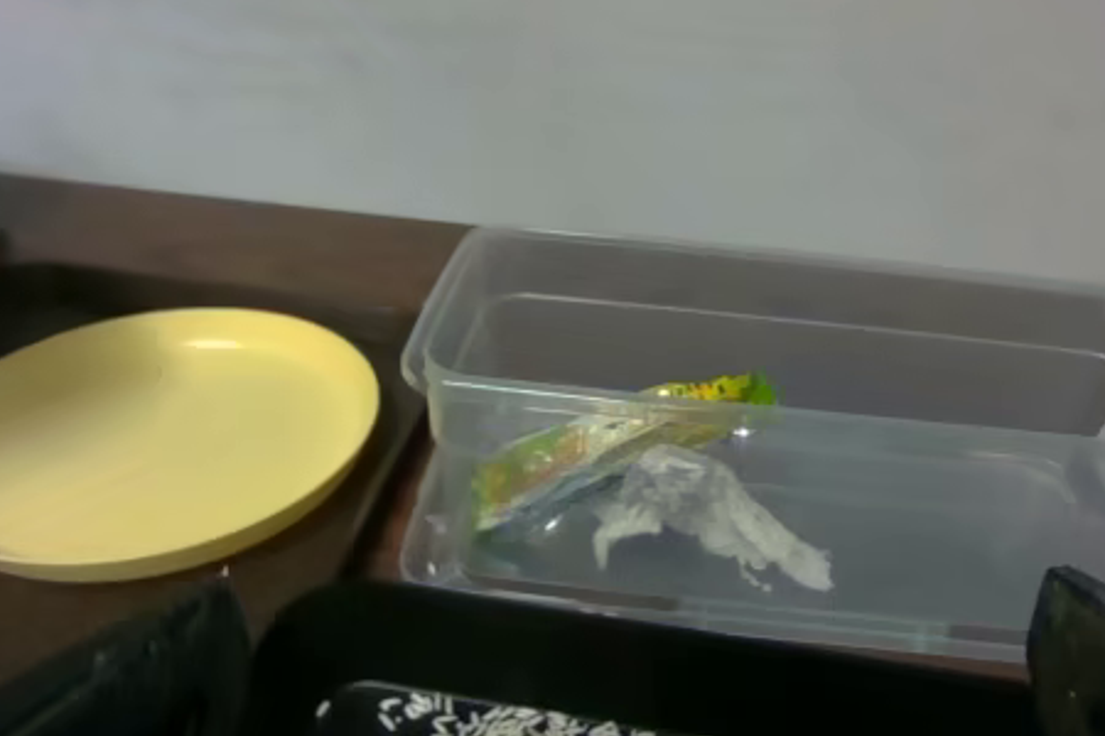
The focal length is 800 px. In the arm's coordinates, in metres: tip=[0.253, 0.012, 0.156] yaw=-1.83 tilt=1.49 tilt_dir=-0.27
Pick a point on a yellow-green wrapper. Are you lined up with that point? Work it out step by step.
Yellow-green wrapper: pixel (607, 435)
Where the gripper would land, going straight down: below the picture
Error right in the picture ≈ 0.001 m
Error up in the picture ≈ 0.164 m
Picture right, in the arm's axes = (cos(yaw), sin(yaw)) = (cos(-1.83), sin(-1.83)) = (-0.256, -0.967)
Picture up, in the arm's axes = (-sin(yaw), cos(yaw)) = (0.967, -0.256)
Move = error right × picture right + error up × picture up = 0.001 × (-0.256, -0.967) + 0.164 × (0.967, -0.256) = (0.158, -0.043) m
Target = tip + move = (0.253, 0.012) + (0.158, -0.043) = (0.411, -0.031) m
Distance to move = √(0.158² + (-0.043)²) = 0.164 m
Lined up (within 0.02 m)? 0.164 ≥ 0.02, so no
